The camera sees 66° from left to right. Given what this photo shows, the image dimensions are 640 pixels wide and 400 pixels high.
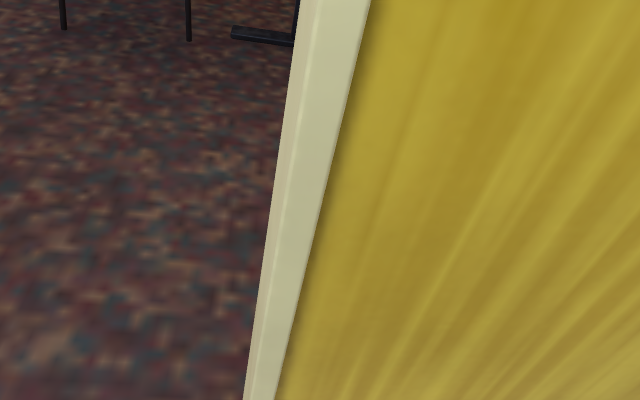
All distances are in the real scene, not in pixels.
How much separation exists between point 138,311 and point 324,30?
3.038 feet

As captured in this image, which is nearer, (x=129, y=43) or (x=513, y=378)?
(x=513, y=378)

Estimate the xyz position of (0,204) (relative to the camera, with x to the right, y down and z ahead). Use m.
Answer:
(-0.746, 0.011, 1.152)

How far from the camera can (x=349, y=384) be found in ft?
1.579

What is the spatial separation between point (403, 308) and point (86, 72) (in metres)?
1.543

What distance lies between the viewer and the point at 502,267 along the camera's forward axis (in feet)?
1.187

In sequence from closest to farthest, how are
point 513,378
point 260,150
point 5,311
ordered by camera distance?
point 513,378 < point 5,311 < point 260,150

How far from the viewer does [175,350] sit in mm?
966

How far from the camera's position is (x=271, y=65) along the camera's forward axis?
1.838 m

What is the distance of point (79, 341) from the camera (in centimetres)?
94.6

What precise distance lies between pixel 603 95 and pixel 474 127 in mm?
68

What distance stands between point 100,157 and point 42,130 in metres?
0.197

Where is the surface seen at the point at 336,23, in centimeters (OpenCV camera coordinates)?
(0.7, -7.9, 22.2)

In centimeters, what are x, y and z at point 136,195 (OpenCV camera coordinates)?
(-46.4, -1.1, 124.6)

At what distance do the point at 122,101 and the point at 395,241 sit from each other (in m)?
1.394

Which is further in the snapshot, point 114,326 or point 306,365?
point 114,326

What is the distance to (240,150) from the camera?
144.6cm

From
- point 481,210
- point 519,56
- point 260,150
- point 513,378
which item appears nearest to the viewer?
point 519,56

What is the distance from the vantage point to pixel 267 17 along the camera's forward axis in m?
2.132

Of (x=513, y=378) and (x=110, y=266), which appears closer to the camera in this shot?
(x=513, y=378)

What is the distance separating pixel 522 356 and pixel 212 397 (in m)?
0.638

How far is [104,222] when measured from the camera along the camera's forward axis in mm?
1166

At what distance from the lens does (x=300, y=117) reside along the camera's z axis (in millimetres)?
257
